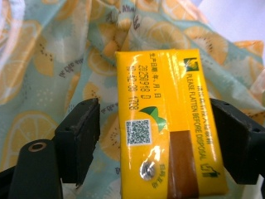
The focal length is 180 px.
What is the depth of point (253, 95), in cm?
11.8
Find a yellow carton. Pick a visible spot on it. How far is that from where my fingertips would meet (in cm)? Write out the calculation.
Where the fingertips would meet: at (152, 111), depth ≈ 11.4 cm
Yellow carton: at (170, 124), depth ≈ 8.2 cm
Forward = object depth - fingertip depth = 8.2 - 11.4 = -3.2 cm
Right of the fingertips ≈ 0.6 cm
Down from the fingertips ≈ 0.4 cm
Total distance = sqrt(forward^2 + right^2 + down^2) = sqrt((-3.2)^2 + 0.6^2 + 0.4^2) = 3.3 cm
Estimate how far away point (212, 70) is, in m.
0.12
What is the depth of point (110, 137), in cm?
17.3
